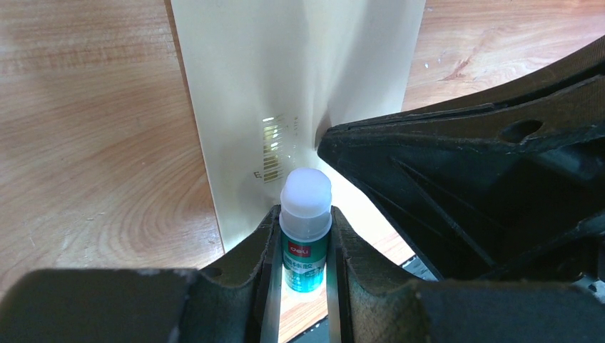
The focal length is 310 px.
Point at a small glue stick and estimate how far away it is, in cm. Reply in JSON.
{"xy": [305, 216], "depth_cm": 9.9}
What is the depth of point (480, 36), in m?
0.182
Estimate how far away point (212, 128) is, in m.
0.108
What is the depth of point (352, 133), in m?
0.122
